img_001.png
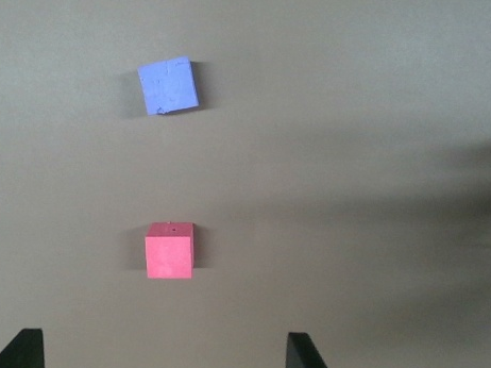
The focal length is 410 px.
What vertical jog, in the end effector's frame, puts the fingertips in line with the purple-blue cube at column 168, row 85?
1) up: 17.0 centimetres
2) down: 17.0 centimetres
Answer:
1
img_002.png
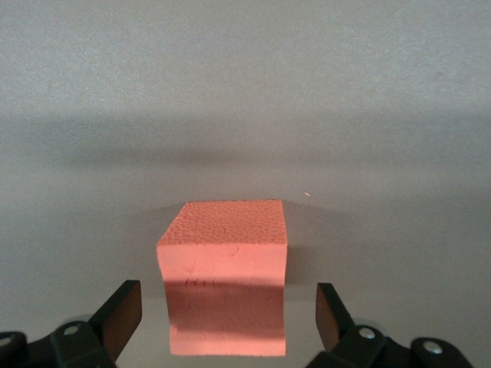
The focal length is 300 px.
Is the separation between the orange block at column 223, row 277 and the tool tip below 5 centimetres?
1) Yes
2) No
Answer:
1
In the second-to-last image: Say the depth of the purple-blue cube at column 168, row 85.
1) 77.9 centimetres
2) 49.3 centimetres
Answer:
2
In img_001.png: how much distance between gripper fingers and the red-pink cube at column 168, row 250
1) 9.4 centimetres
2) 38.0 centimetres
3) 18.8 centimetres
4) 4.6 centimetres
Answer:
2
